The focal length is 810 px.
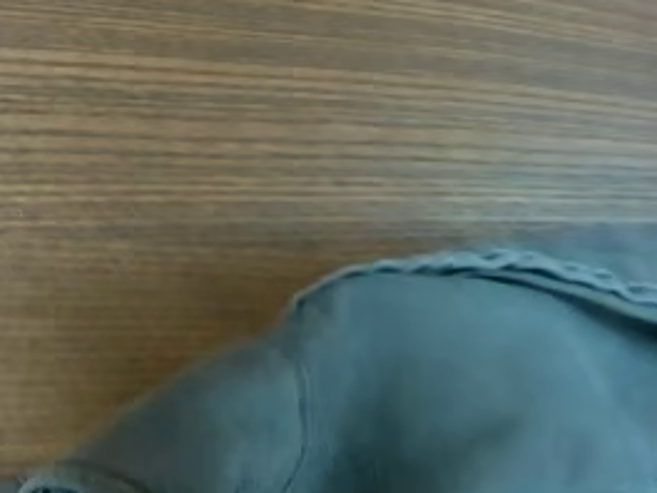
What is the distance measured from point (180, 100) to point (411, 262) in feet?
0.218

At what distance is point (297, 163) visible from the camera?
185 mm

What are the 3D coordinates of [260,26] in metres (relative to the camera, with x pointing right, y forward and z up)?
(-0.016, 0.185, 0.050)

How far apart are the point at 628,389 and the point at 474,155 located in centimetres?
7.6

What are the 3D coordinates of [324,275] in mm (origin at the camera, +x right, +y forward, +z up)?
(-1, 184, -6)

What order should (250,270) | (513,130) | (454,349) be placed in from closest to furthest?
(250,270)
(454,349)
(513,130)

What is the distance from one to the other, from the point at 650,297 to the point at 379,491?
9.6cm

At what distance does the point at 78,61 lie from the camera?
162mm

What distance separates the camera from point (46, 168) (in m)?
0.156

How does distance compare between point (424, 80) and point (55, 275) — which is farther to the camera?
point (424, 80)

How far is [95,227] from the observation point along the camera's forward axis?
0.159 m

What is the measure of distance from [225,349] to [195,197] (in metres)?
0.033

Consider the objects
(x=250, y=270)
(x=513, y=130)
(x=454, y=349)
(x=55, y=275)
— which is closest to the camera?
(x=55, y=275)

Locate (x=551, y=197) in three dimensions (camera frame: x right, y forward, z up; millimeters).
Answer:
(58, 222, 13)

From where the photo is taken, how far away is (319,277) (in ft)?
0.604

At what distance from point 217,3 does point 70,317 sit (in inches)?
3.05

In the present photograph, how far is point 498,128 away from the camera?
21.6 cm

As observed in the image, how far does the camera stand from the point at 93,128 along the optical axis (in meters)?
0.162

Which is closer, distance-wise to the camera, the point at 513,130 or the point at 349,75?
the point at 349,75

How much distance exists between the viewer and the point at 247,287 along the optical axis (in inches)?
6.88

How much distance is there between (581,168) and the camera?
0.229 metres

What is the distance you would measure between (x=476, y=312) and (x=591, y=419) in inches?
1.72

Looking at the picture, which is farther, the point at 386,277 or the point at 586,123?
the point at 586,123
